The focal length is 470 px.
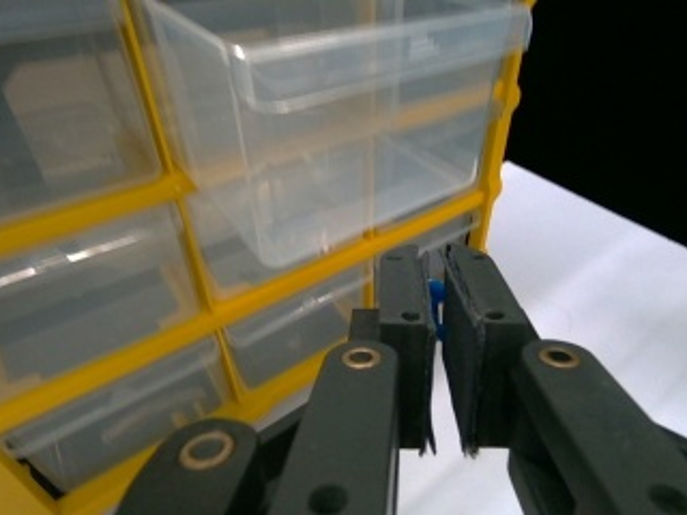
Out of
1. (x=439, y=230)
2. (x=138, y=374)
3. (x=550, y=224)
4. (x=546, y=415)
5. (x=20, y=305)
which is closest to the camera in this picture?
(x=546, y=415)

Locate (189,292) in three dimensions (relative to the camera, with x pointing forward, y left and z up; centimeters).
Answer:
(27.7, 8.8, -2.0)

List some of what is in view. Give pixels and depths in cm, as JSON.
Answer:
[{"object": "open drawer", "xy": [357, 129], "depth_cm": 16.3}]

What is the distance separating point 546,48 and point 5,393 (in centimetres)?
119.4

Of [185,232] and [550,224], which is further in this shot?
[550,224]

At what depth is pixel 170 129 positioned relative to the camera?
0.21m

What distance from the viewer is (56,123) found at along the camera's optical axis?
0.632ft

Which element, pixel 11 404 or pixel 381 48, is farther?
pixel 11 404

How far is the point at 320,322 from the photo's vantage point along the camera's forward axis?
36.6 centimetres

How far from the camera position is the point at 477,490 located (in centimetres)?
31.5

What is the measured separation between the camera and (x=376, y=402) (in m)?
0.06

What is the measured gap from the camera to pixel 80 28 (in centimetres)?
17.0

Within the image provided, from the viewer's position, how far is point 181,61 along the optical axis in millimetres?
158

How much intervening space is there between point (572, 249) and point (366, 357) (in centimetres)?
50.9

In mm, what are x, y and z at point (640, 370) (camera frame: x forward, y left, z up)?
(382, -258, -98)

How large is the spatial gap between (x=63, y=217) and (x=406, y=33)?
16.4cm

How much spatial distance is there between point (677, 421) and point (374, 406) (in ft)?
1.31

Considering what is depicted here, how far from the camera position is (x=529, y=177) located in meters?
0.64
